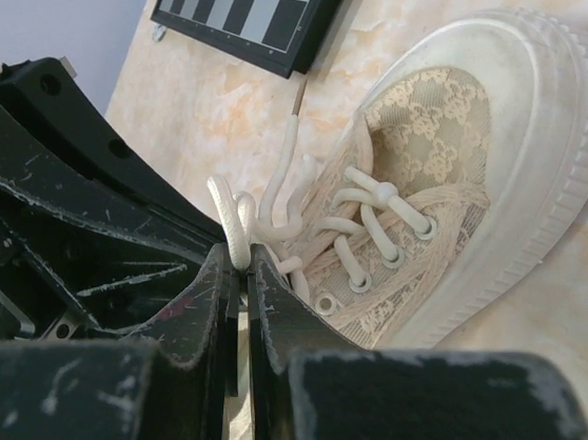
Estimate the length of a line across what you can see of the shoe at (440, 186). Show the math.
Actual span ~ 9.7 cm
Opposite edges: (370, 92), (514, 284)
Span in the image = sqrt((514 - 370)**2 + (284 - 92)**2) = 240 px
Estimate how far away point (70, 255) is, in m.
0.173
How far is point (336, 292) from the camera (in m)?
0.179
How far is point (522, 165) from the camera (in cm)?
15.0
